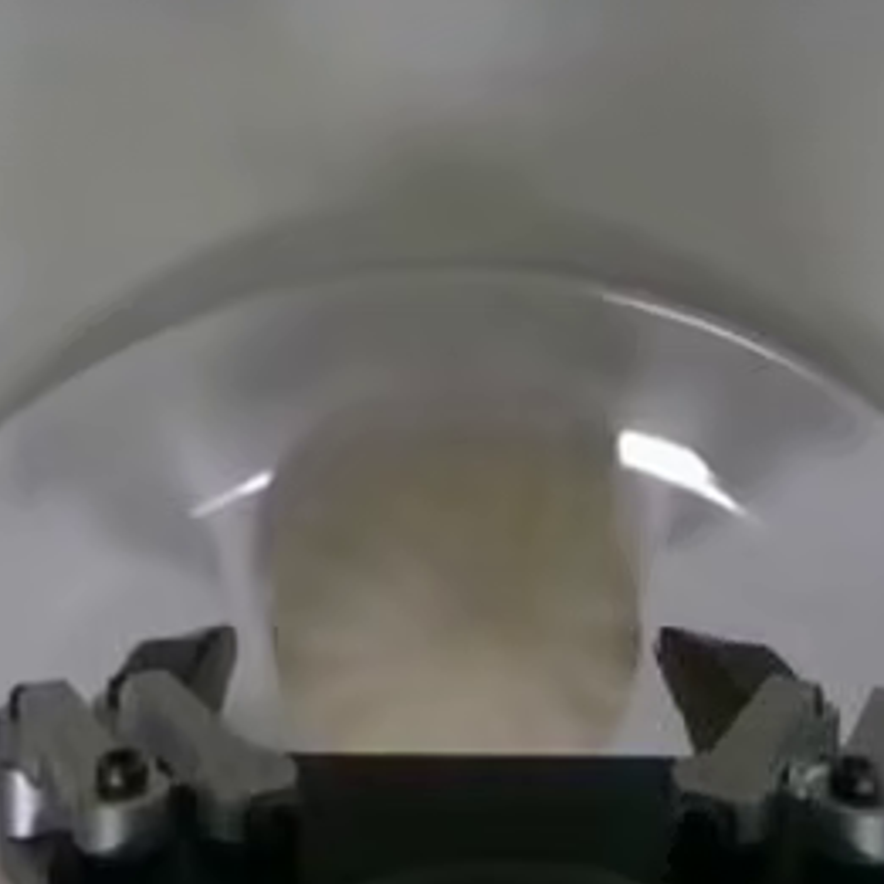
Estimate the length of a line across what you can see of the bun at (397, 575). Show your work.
Physical span ≈ 8.3 cm
Edge pixels: (262, 575), (638, 575)
Span in pixels = 638 - 262 = 376 px
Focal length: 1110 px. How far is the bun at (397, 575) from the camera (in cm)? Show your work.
Depth = focal length × physical span / span in pixels = 1110 × 8.3 / 376 = 24.5 cm
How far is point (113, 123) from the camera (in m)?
0.250
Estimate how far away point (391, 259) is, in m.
0.254
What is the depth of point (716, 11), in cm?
26.6
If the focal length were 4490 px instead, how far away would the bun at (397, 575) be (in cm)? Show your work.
Depth = focal length × physical span / span in pixels = 4490 × 8.3 / 376 = 99.1 cm
